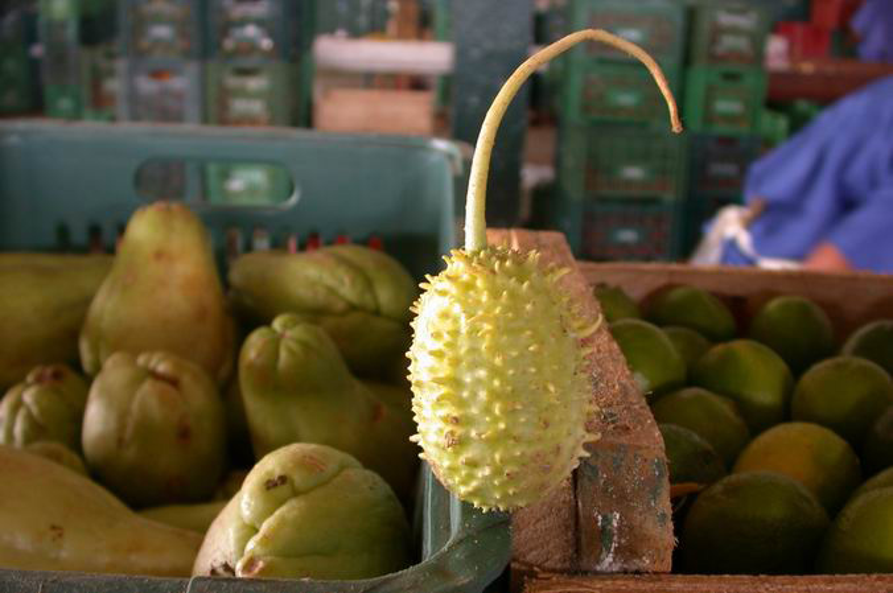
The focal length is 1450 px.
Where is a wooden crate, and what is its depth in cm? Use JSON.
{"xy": [612, 470], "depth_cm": 45.9}
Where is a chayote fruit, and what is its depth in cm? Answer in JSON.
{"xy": [307, 521], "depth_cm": 49.4}
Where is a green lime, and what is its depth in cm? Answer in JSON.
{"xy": [753, 527], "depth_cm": 52.1}
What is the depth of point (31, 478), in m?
0.540
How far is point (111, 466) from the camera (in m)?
0.628
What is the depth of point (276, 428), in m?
0.618
